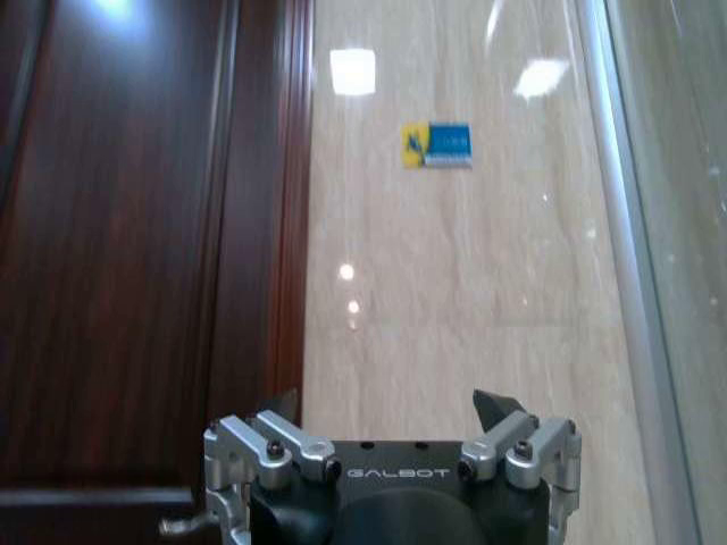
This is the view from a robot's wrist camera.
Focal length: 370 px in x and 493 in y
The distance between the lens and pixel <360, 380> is 0.661 meters.
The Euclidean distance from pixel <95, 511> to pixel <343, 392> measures 0.414 meters.
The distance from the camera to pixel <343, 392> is 0.657 meters.
